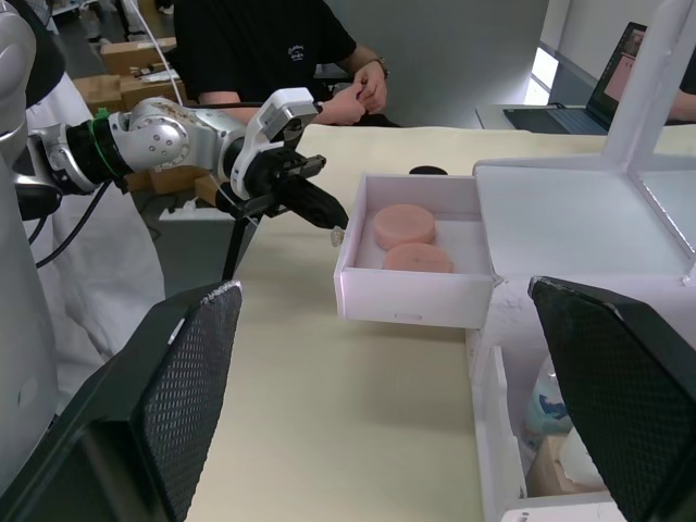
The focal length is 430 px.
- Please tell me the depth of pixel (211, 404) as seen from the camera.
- 81 mm.
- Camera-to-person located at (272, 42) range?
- 1031 mm.
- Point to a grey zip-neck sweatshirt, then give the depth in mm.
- Not visible.
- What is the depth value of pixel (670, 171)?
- 356 mm.
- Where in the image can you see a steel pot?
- Steel pot not found.
